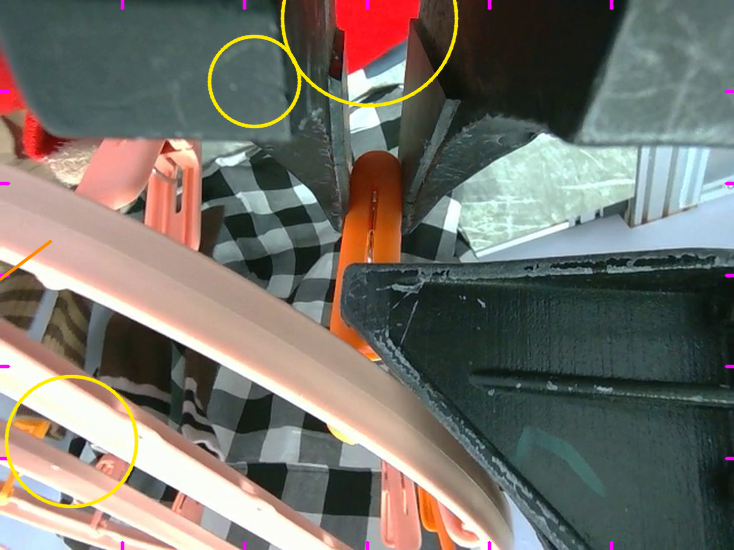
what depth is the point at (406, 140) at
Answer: 4.5 inches, roughly.
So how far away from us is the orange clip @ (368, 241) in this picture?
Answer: That's 4.8 inches.
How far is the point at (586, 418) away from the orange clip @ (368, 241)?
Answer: About 2.6 inches apart.
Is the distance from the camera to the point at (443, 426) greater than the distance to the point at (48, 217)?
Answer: yes
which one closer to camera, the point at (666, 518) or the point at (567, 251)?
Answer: The point at (666, 518) is closer.
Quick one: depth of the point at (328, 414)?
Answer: Close to 3.3 inches.
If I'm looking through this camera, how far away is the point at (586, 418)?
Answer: It's 3.3 inches away.
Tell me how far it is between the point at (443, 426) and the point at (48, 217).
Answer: Looks like 3.4 inches.
